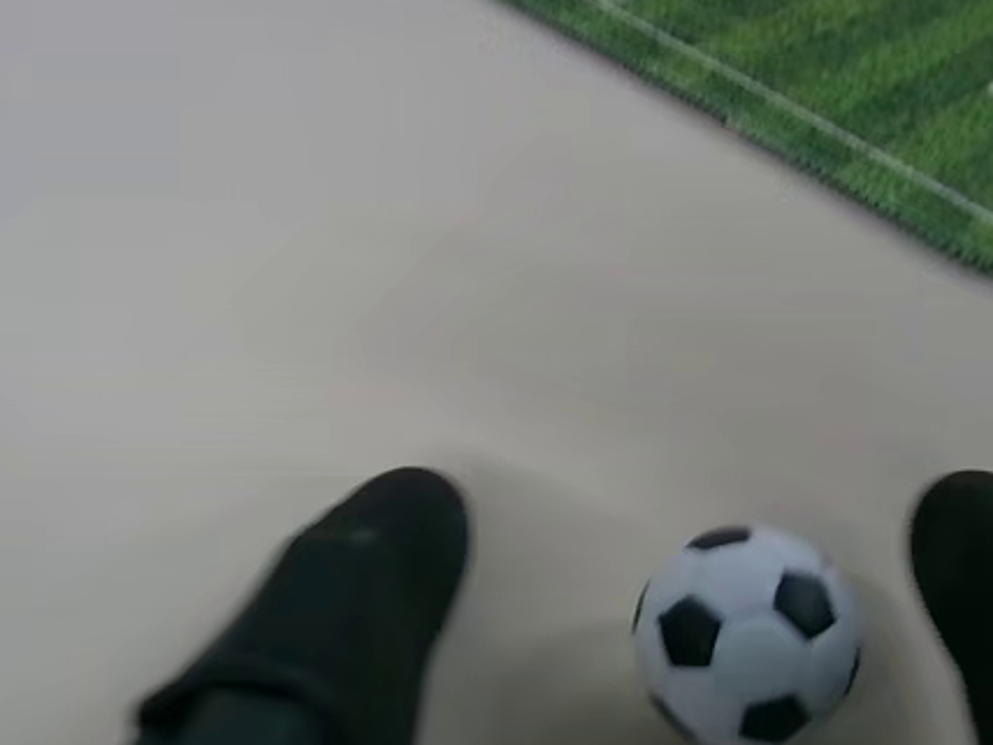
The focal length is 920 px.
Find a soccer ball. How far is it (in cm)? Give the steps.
Pixel: (748, 625)
Edge pixels: (667, 720), (827, 559)
Apparent size = sqrt((827 - 667)^2 + (720 - 559)^2) = 227 px
Actual size: about 2.2 cm
Depth = focal length * actual size / apparent size = 920 * 2.2 / 227 = 8.9 cm
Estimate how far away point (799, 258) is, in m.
0.143
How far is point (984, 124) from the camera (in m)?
0.180
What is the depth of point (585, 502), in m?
0.108
